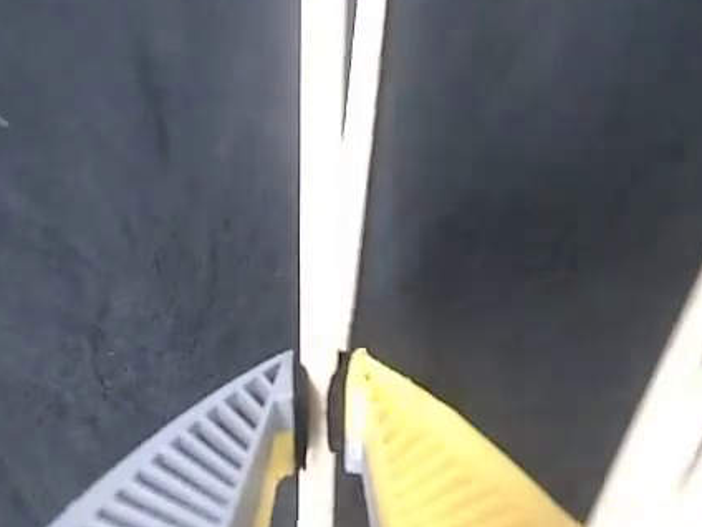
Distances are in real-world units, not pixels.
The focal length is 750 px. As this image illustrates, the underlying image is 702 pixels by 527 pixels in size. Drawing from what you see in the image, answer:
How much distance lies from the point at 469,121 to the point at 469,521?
0.282 ft

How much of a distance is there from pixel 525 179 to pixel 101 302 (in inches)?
3.82

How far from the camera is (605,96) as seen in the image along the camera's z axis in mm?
151

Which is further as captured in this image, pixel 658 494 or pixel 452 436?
pixel 658 494

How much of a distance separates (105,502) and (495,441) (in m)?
0.103

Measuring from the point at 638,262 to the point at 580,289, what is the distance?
13mm

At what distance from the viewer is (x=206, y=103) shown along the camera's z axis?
0.510 feet

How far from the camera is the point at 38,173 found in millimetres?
162

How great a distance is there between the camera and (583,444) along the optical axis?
0.174 meters

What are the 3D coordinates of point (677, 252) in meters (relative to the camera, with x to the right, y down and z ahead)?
(0.070, -0.002, 0.161)

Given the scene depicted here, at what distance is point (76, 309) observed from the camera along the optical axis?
17.0cm

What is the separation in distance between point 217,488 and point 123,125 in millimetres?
88

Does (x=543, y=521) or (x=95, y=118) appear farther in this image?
(x=95, y=118)

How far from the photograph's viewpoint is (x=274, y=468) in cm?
11.6

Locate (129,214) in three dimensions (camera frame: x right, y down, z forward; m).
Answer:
(-0.048, -0.011, 0.163)

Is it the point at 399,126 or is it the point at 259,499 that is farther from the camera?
the point at 399,126

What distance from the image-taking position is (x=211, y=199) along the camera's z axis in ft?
0.532

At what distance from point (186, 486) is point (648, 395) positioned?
0.113m

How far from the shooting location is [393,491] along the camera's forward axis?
0.333ft

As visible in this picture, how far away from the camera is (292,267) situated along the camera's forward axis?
16.7 cm

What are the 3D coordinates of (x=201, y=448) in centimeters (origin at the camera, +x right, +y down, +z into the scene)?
(-2.1, 2.6, 10.6)
